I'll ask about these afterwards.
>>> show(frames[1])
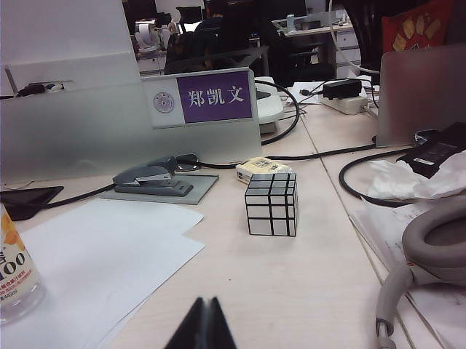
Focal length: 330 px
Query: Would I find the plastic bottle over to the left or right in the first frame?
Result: left
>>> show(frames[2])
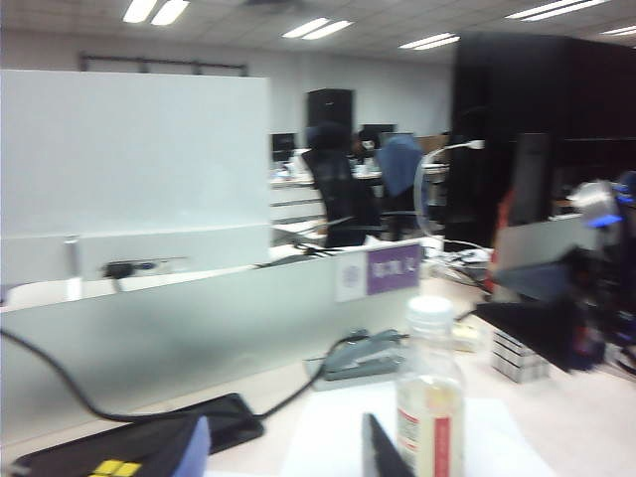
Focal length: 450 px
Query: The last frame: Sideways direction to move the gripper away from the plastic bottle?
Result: left
